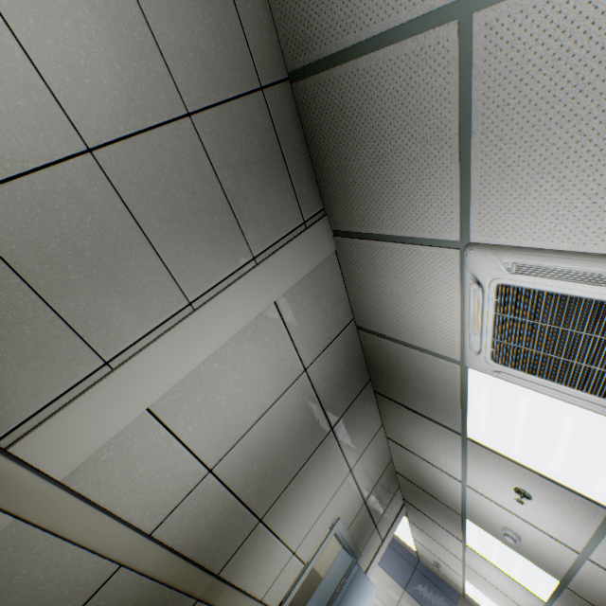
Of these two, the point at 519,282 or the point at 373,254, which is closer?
the point at 519,282

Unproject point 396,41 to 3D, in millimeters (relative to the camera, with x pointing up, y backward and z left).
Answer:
(1150, -1331, -410)

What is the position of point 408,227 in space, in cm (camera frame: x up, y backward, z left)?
(46, -185, -64)

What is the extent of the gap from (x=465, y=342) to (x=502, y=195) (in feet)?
3.33

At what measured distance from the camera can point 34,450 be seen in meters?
1.33

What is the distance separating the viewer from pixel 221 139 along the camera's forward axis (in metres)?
1.60

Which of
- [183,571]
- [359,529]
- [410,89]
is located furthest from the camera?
[359,529]

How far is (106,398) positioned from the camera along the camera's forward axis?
1.48 meters

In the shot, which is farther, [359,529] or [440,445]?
[359,529]

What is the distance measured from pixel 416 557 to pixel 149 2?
10002 mm

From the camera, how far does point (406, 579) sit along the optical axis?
700 cm

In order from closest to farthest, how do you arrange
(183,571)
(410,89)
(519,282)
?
(410,89) < (519,282) < (183,571)

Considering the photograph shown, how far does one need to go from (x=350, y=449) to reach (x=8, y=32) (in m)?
3.87

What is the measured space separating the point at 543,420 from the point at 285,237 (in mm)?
2148

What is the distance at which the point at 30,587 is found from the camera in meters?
1.47

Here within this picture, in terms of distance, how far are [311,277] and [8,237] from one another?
1676 millimetres

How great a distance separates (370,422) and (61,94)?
3785mm

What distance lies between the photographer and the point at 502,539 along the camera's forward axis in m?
3.56

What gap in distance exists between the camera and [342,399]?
3.08 m

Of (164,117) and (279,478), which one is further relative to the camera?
(279,478)

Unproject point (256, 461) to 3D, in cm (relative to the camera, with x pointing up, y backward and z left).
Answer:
(-125, -239, 37)

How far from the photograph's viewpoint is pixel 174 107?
1417mm

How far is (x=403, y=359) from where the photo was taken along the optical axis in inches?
107
